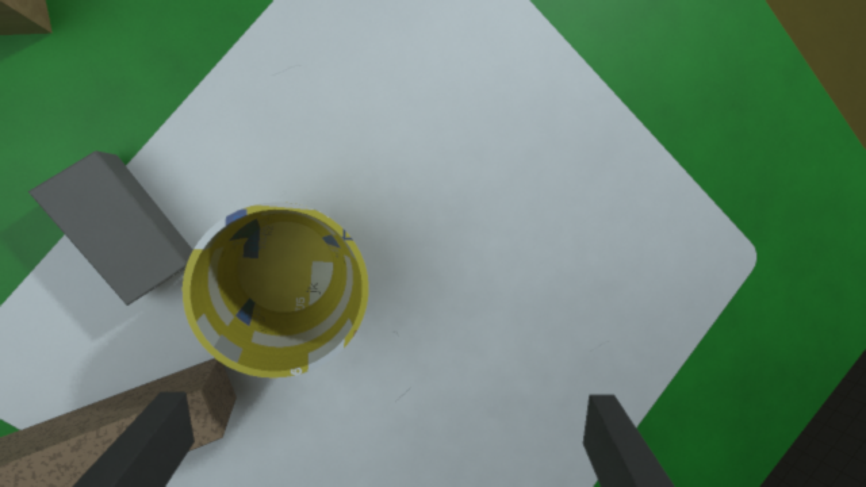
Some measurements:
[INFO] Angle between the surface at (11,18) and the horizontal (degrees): 90 deg
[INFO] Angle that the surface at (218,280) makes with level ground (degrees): 81 deg
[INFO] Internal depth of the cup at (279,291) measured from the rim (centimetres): 6.7 cm
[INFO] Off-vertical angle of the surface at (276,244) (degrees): 90 deg
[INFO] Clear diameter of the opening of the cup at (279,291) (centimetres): 6.6 cm
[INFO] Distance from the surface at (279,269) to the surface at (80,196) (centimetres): 9.3 cm
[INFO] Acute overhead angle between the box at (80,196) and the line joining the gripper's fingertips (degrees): 56 deg
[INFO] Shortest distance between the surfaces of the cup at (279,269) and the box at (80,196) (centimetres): 1.2 cm
